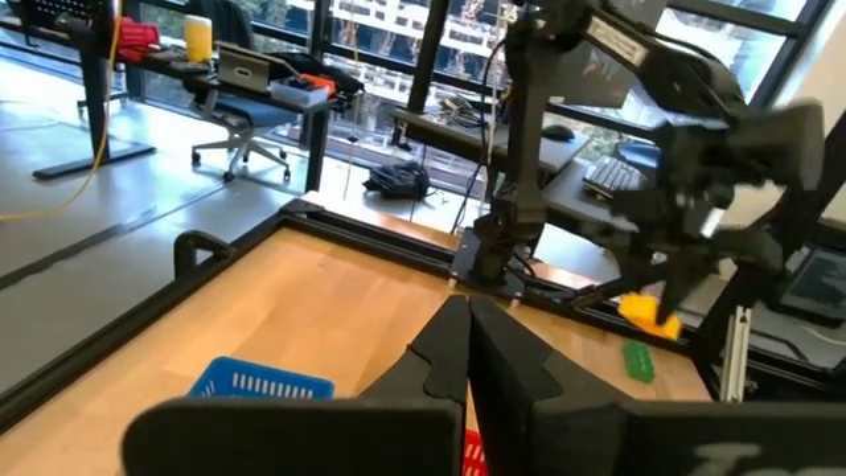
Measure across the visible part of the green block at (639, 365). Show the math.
True size ≈ 6.4 cm
Edge pixels: (633, 341), (643, 381)
Size in the image = √((643 - 633)² + (381 - 341)²) = 41 px
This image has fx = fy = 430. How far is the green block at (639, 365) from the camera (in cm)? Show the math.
Distance = focal length × true size / size in the image = 430 × 6.4 / 41 = 67.1 cm
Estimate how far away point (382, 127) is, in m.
3.443
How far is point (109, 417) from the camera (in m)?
0.377
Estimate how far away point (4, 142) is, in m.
2.470
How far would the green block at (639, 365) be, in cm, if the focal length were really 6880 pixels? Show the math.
Distance = focal length × true size / size in the image = 6880 × 6.4 / 41 = 1074.0 cm
